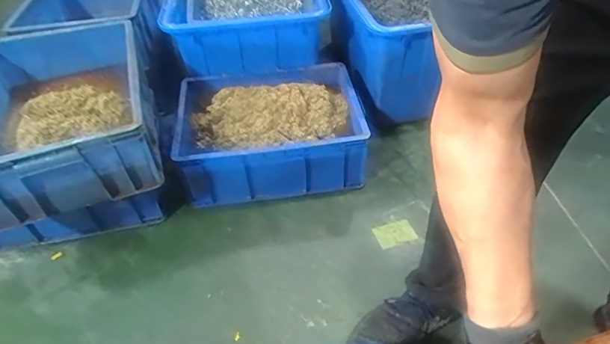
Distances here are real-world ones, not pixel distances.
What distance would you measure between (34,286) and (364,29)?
1.002 meters

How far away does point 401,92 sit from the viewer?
3.832 ft

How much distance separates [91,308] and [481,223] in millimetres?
771

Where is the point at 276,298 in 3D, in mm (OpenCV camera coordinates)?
(-61, 272, 902)

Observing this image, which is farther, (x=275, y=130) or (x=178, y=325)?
(x=275, y=130)

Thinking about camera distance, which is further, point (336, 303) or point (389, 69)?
point (389, 69)

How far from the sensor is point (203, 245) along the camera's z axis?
3.228ft

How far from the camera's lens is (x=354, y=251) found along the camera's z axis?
97.9cm

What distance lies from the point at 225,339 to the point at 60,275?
40.2 centimetres

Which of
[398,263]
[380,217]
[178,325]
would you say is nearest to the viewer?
[178,325]

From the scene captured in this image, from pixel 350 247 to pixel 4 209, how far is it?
0.702 m

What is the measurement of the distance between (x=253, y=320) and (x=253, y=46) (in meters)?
0.698

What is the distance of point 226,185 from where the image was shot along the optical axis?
101.8cm

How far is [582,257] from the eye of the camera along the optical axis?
126.1 centimetres

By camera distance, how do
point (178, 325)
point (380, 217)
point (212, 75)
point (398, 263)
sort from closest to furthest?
point (178, 325), point (398, 263), point (380, 217), point (212, 75)

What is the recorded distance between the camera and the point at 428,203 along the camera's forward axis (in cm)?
104.8

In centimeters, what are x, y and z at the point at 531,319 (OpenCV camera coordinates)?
(23.3, 15.2, 42.9)

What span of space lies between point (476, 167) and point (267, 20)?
2.885ft

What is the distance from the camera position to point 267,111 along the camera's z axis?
3.389 feet

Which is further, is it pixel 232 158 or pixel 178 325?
pixel 232 158

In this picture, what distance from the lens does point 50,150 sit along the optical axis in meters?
0.709

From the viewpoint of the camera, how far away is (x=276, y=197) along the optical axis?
1.089 m

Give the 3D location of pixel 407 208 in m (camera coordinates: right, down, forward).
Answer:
(0.257, 0.091, 1.044)
